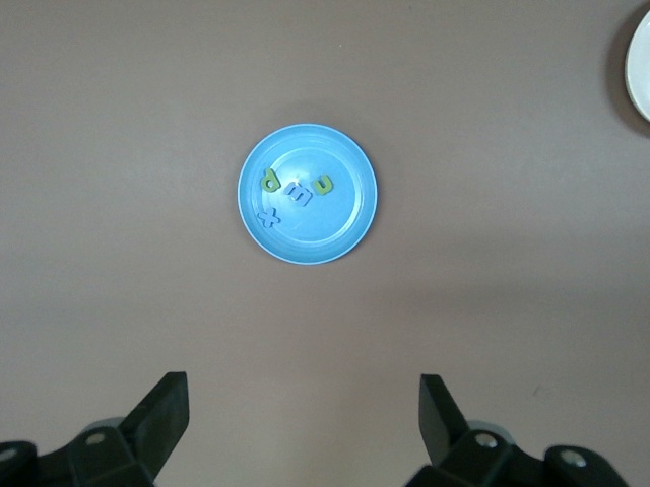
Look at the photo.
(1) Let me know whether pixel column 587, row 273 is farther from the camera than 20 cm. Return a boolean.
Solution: True
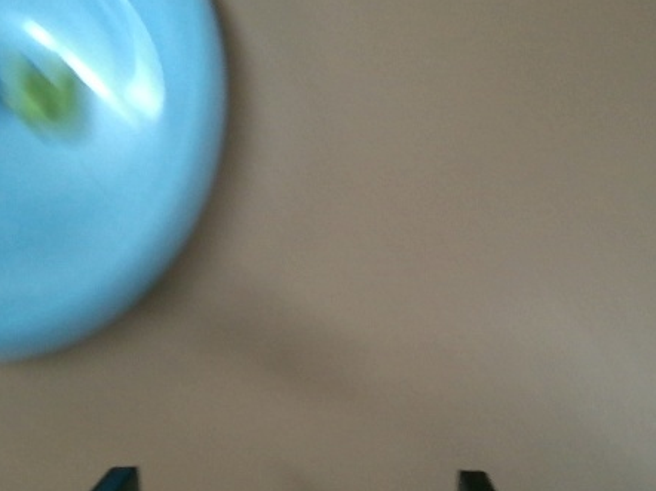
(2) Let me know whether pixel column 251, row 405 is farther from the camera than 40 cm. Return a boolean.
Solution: False
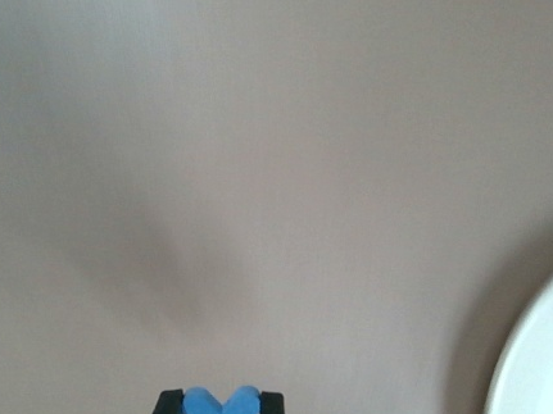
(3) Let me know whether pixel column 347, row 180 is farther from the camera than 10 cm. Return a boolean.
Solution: True
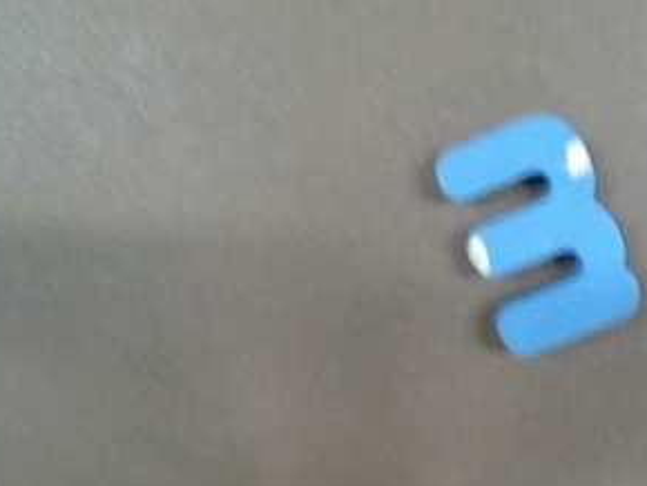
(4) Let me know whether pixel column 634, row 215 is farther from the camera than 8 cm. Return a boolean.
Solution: True
